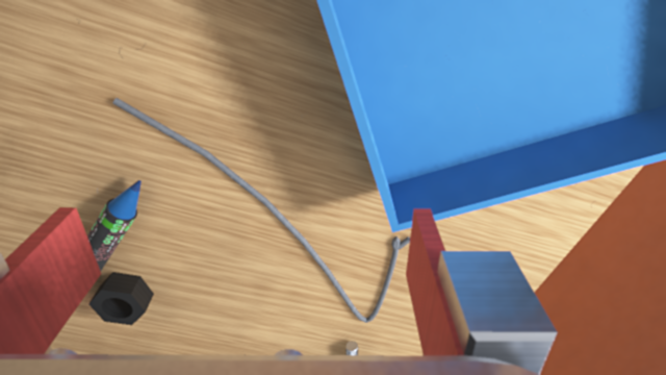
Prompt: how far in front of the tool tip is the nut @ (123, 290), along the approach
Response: approx. 0.105m

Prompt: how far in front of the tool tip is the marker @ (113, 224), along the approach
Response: approx. 0.100m

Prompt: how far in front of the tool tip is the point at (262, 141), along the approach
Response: approx. 0.119m

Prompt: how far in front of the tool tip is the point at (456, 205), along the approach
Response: approx. 0.082m

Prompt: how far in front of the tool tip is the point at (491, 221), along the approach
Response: approx. 0.124m

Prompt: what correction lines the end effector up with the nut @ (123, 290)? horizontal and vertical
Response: left: 0.116m, then down: 0.124m

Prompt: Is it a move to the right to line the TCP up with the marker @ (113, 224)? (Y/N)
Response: N

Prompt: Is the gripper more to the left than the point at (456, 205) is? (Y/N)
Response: Y

